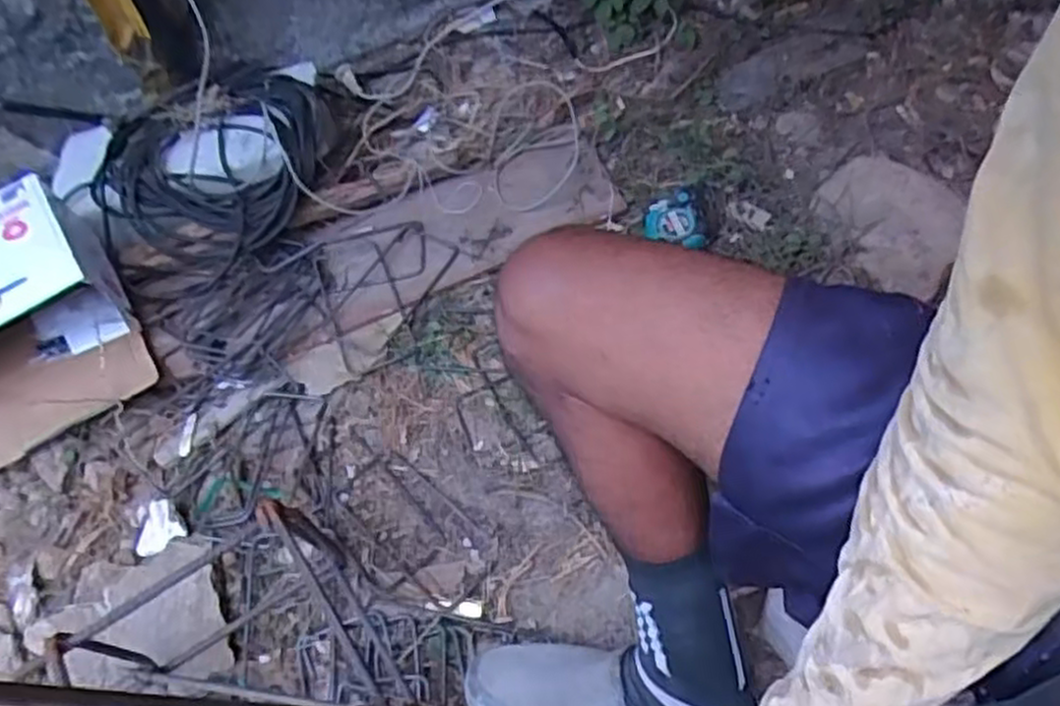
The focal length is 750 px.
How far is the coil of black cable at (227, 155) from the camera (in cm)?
107.0
